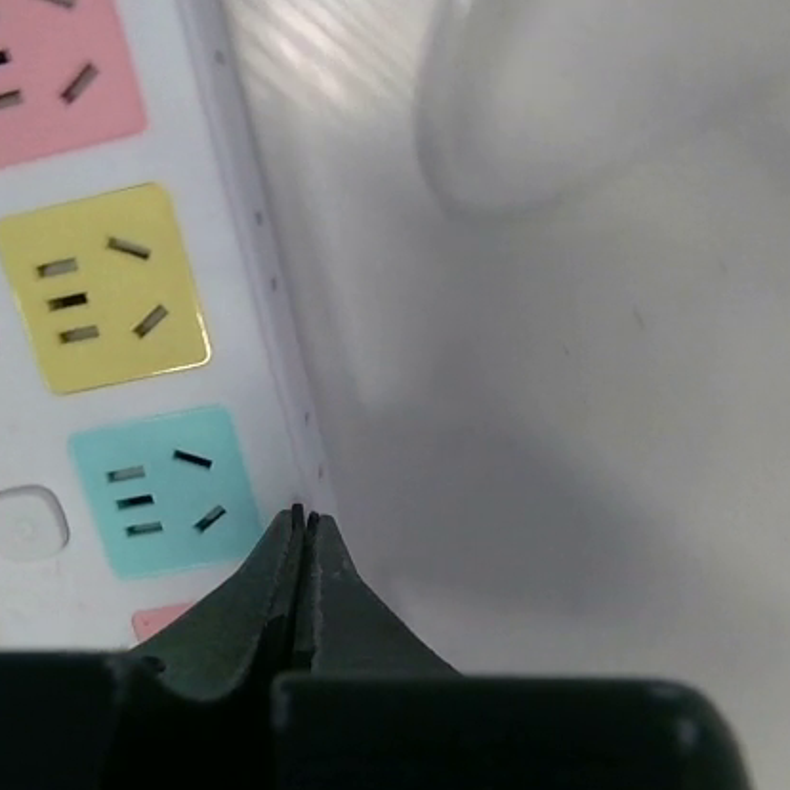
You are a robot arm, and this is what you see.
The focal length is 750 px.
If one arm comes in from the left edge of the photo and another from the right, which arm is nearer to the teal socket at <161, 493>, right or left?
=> Left
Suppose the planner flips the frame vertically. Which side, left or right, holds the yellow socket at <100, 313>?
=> Left
